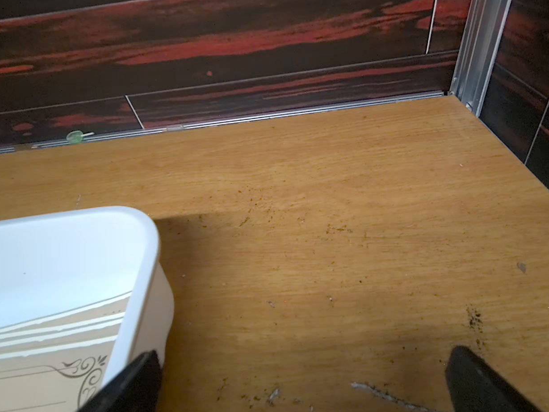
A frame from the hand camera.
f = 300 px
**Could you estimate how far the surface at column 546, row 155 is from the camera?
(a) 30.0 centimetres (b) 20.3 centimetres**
a

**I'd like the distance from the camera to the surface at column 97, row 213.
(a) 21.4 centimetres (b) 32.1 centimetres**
a

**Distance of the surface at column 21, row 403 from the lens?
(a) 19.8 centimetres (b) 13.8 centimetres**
a

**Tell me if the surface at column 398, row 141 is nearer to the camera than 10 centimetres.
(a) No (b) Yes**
a

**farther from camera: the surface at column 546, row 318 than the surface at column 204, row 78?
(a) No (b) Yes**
a

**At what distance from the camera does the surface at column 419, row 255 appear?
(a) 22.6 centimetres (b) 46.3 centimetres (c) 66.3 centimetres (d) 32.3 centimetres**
a

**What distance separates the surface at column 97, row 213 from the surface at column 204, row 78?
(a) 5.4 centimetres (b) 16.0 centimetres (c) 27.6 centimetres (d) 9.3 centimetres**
c

